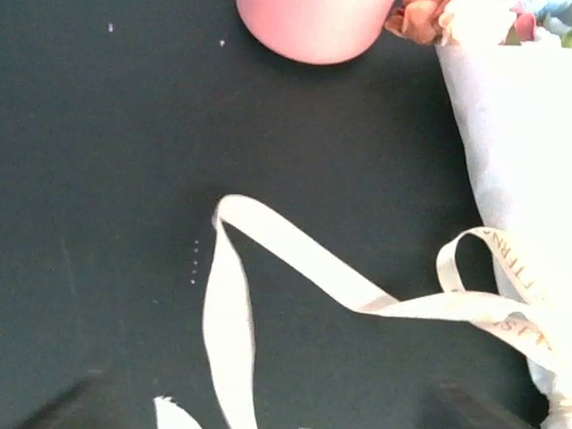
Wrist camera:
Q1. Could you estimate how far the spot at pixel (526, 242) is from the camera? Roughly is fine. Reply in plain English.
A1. Looks like 12 in.

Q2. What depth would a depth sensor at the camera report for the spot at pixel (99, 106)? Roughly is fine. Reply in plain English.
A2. Approximately 13 in.

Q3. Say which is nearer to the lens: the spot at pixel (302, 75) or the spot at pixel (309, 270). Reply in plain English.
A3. the spot at pixel (309, 270)

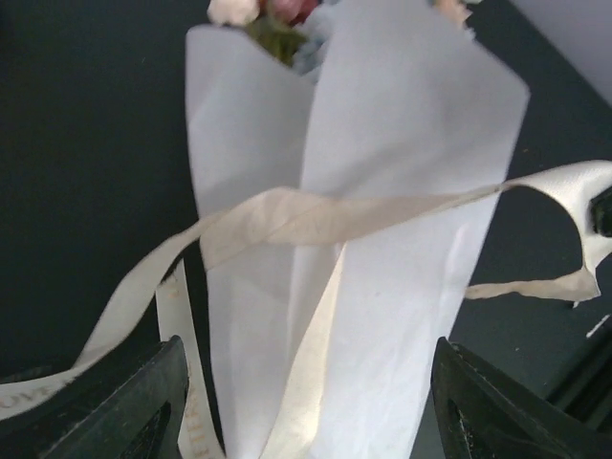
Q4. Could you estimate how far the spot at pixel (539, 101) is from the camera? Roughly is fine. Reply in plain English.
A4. Looks like 20 in.

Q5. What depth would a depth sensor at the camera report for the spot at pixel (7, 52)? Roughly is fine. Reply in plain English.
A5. Approximately 13 in.

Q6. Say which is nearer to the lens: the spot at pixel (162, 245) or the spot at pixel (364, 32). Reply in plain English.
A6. the spot at pixel (364, 32)

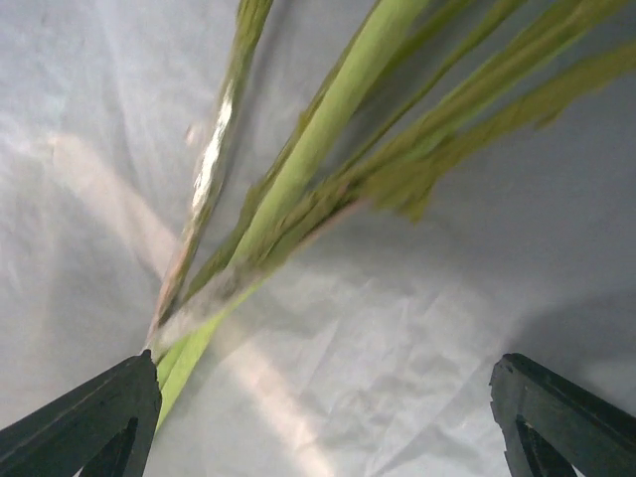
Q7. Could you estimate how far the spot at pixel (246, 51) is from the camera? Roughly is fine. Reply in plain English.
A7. Looks like 4 in.

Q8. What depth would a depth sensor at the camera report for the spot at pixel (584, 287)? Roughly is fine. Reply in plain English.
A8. Approximately 3 in.

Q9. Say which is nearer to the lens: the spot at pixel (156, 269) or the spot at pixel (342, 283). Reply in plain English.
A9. the spot at pixel (342, 283)

